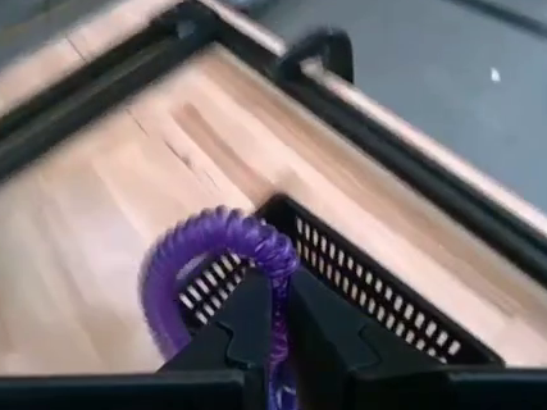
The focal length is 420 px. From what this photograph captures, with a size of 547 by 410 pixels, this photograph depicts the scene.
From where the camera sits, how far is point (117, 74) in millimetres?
435

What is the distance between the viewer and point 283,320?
0.307 feet

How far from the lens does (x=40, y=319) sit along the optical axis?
0.30 meters

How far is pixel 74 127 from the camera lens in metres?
0.41

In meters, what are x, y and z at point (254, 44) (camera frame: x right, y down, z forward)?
(-0.020, -0.162, 0.421)

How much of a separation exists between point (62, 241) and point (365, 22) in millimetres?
1727

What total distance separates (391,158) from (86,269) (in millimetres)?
253

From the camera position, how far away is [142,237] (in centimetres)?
33.0

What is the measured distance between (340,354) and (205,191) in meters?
0.29

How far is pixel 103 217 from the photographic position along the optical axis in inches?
13.71

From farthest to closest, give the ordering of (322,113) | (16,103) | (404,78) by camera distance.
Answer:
(404,78), (16,103), (322,113)

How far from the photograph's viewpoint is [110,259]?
0.32 m

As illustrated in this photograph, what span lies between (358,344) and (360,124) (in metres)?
0.29

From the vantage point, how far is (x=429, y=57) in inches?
62.82

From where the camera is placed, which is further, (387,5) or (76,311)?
(387,5)

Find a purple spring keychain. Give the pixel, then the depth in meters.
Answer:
(215,231), 0.109 meters

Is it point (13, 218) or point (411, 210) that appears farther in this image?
point (13, 218)

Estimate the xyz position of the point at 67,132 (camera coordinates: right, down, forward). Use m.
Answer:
(-0.212, -0.074, 0.410)
